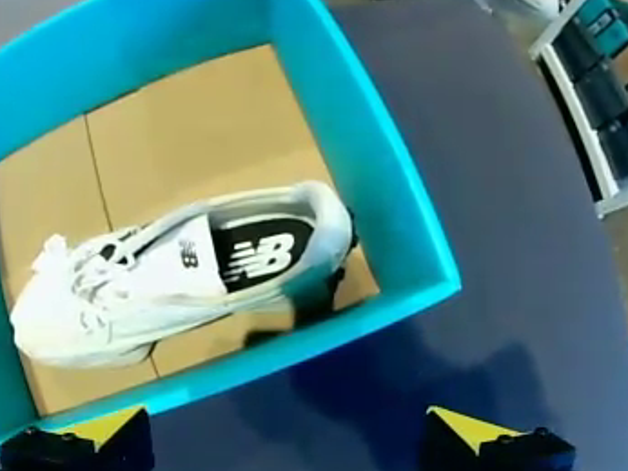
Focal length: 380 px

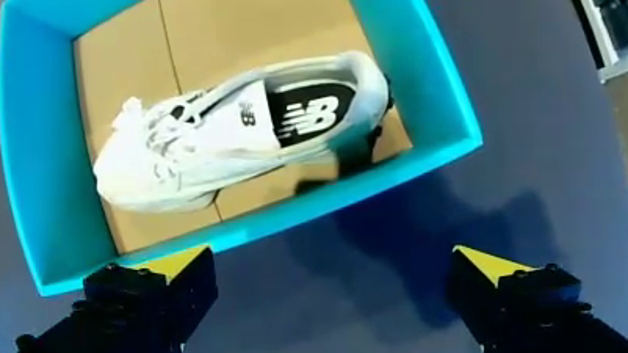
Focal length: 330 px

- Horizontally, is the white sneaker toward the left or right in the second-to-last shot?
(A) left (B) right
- A
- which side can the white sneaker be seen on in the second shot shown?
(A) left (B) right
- A
